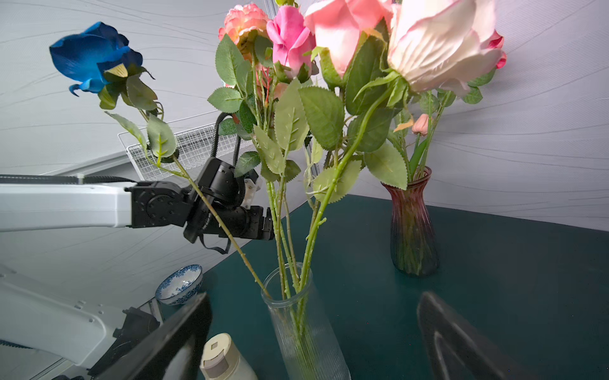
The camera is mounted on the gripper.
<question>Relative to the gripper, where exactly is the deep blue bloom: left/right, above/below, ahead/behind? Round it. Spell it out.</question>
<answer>nineteen centimetres to the left, ten centimetres up, sixteen centimetres forward</answer>
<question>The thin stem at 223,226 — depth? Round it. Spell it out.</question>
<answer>thirty-three centimetres</answer>
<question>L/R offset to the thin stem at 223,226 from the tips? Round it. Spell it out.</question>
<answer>fourteen centimetres to the left</answer>
